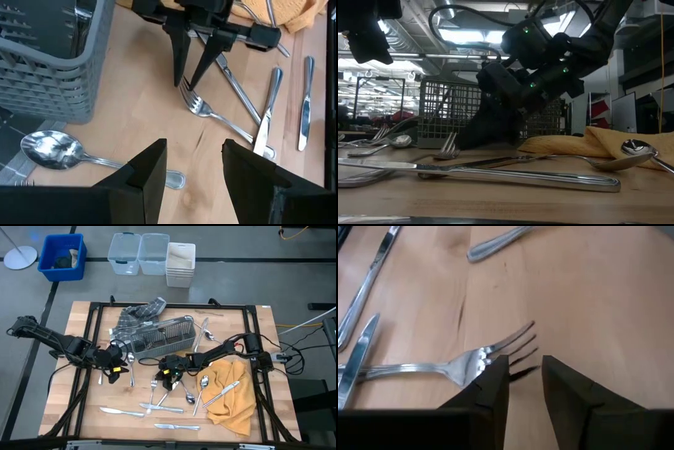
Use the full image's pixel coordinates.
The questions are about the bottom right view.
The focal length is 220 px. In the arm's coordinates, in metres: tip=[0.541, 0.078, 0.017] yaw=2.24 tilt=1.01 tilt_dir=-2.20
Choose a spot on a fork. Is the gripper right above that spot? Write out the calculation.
Fork: pixel (419, 369)
Going straight down, the gripper lands at: (534, 375)
Offset right in the image ≈ -0.082 m
Offset up in the image ≈ 0.015 m
Image right, in the arm's axes = (cos(yaw), sin(yaw)) = (cos(2.24), sin(2.24)) = (-0.620, 0.784)
Image up, in the arm's axes = (-sin(yaw), cos(yaw)) = (-0.784, -0.620)
Move = offset right × image right + offset up × image up = -0.082 × (-0.620, 0.784) + 0.015 × (-0.784, -0.620) = (0.039, -0.074) m
New position = tip + move = (0.541, 0.078) + (0.039, -0.074) = (0.580, 0.004) m
Length of the move = √(0.039² + (-0.074)²) = 0.084 m
Lined up (within 0.02 m)? 0.084 ≥ 0.02, so no
